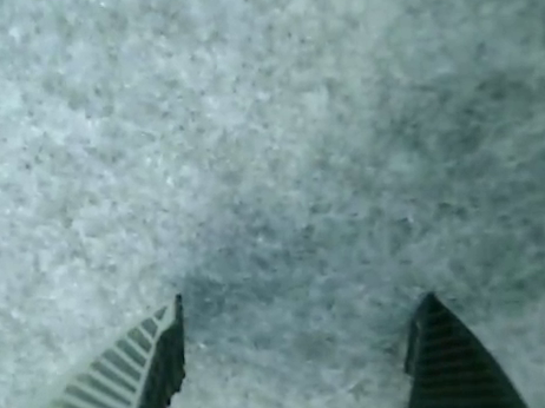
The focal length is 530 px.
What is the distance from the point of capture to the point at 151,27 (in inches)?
4.88

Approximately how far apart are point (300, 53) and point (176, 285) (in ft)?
0.222

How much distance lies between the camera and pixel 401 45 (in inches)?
4.98

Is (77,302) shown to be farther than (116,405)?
Yes

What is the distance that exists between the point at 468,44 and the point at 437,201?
0.037 meters

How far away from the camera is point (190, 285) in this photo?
14.2 centimetres

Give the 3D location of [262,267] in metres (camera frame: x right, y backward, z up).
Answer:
(-0.003, -0.141, -0.017)

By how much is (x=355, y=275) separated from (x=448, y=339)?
0.111 feet

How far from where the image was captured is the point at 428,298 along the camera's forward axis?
0.135m

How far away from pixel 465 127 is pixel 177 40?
0.234 ft

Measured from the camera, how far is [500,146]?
0.133m

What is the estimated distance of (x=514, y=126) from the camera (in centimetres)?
13.2

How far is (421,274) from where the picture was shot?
5.60 inches

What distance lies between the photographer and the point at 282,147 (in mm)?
132

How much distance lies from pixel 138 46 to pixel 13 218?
0.056 meters

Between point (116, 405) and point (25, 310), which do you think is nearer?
point (116, 405)

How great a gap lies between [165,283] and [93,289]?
2.0 cm

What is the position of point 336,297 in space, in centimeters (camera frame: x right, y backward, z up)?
(1.7, -14.4, -2.5)

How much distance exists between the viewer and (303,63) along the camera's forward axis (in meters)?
0.127

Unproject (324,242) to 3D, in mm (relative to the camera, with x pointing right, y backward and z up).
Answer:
(14, -139, -10)
